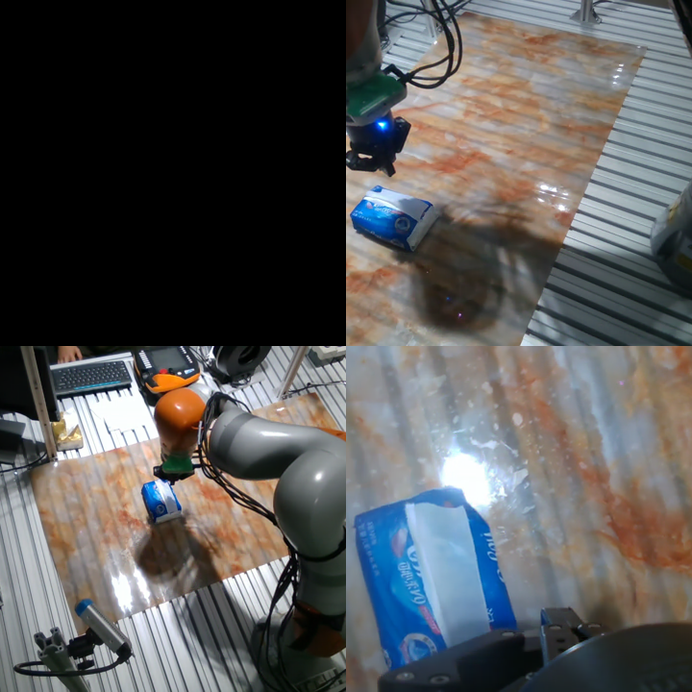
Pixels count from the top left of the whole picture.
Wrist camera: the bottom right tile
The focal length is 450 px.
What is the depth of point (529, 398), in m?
0.408
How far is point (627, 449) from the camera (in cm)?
40.8
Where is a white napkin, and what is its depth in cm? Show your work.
Position in the image: (449, 572)
Opposite edges: (423, 576), (477, 563)
Apparent span = √((477 − 423)² + (576 − 563)²) = 56 px
True span ≈ 4.2 cm
Depth = focal length × true span ÷ apparent span = 450 × 4.2 ÷ 56 = 33.8 cm
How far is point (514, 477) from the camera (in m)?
0.403
